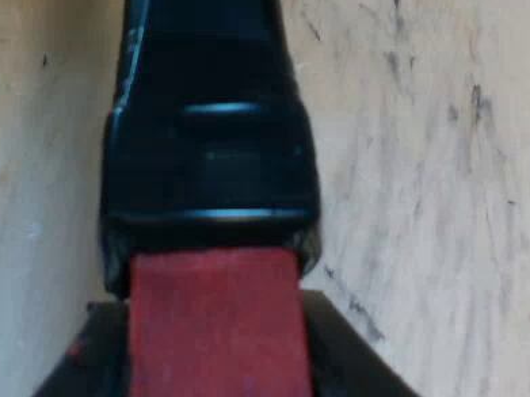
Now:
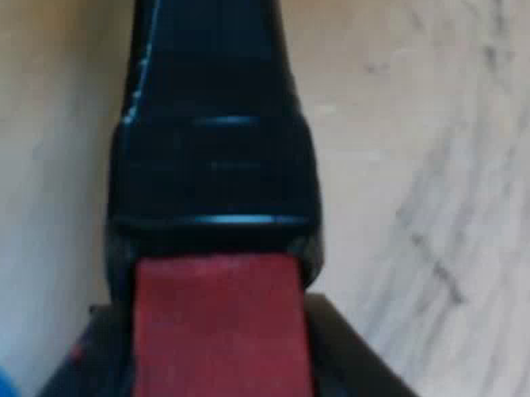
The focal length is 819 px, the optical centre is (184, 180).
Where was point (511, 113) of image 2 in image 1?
[418, 123]
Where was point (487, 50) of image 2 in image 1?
[389, 57]
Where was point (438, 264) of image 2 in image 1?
[353, 298]
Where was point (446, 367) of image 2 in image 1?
out of view
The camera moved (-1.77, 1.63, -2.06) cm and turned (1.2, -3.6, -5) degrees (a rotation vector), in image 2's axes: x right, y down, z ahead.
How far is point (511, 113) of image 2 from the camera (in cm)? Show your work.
Same point in image 1: (418, 123)
Lens distortion: small
With the camera's turn undone = (418, 123) rotated by (-1.2, 3.6, 5) degrees = (478, 162)
Parallax in y = 162 − 113 = 49 px
Pixels from centre = 162 − 180 = -18 px
Depth = (focal length × move down − pixels from centre × move ahead) ÷ parallax = (819 × 1.63 − (-18) × (-2.06)) ÷ 49 = (1334.97 − 37.08) ÷ 49 = 1297.89 ÷ 49 = 26.5 cm
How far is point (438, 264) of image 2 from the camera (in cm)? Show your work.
Same point in image 1: (353, 298)
Lens distortion: small
With the camera's turn undone = (353, 298) rotated by (-1.2, 3.6, 5) degrees = (396, 334)
Parallax in y = 334 − 264 = 70 px
Pixels from centre = 334 − 180 = 154 px
Depth = (focal length × move down − pixels from centre × move ahead) ÷ parallax = (819 × 1.63 − 154 × (-2.06)) ÷ 70 = (1334.97 − (-317.24)) ÷ 70 = 1652.21 ÷ 70 = 23.6 cm
